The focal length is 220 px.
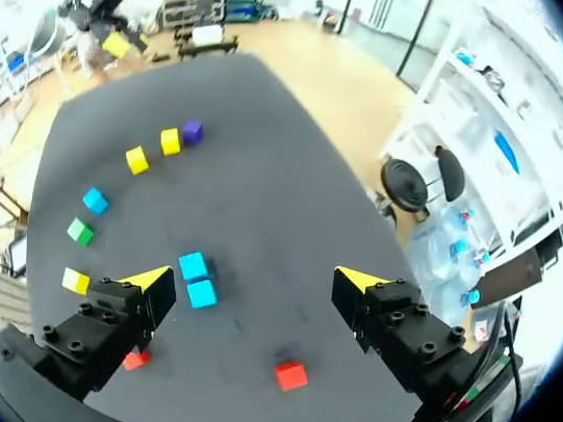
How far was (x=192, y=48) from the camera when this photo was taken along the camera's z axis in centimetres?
166.6

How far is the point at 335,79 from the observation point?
78.22 inches

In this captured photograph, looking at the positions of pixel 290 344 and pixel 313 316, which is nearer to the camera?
pixel 290 344

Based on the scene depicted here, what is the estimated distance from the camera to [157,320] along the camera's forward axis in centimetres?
7.6

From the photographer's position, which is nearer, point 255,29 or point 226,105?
point 226,105

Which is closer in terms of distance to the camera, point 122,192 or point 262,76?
point 122,192

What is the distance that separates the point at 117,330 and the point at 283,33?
359.5 cm

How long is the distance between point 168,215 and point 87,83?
2615 mm

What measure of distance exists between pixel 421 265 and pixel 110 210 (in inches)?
45.11

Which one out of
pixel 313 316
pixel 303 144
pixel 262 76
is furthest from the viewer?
pixel 262 76

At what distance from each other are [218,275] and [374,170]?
1.453 meters

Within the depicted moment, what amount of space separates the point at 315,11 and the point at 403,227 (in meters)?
3.878

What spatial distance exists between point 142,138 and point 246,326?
392mm

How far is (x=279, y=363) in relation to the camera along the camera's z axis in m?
0.244

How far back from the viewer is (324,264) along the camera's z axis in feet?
1.055

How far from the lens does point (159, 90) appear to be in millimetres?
432

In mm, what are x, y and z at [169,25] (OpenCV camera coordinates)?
(-1753, -2988, 2233)

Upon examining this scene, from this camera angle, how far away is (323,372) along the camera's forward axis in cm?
24.5

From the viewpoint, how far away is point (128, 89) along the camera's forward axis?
0.419 meters

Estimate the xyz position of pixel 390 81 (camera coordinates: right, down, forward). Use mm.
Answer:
(1529, -1694, 2327)

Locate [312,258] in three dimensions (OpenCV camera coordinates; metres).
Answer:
(0.047, 0.071, 0.323)

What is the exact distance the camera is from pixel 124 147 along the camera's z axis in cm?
34.4

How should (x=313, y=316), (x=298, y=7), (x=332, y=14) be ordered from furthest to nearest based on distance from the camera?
(x=298, y=7) → (x=332, y=14) → (x=313, y=316)
